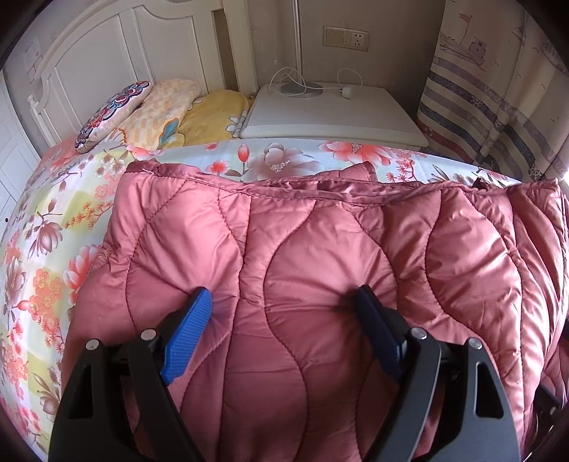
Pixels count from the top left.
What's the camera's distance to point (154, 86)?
62.6 centimeters.
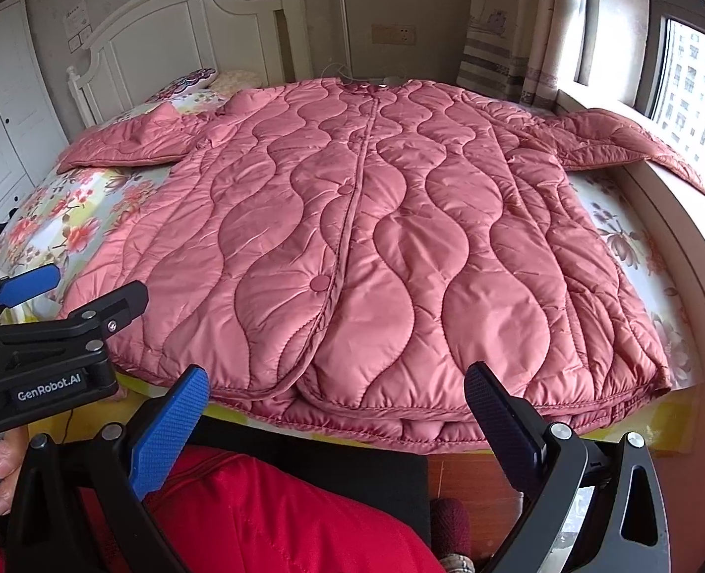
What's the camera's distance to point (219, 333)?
19.4 centimeters.
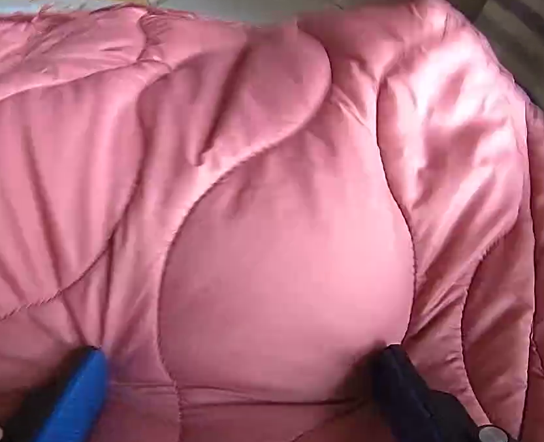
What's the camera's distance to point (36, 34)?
21.9 centimeters.
